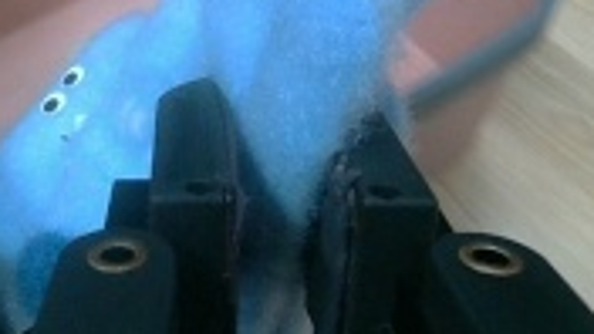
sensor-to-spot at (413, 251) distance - 78 mm
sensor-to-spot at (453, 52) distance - 317 mm
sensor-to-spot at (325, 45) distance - 89 mm
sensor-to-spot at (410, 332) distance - 80 mm
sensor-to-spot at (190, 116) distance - 87 mm
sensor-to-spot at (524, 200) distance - 304 mm
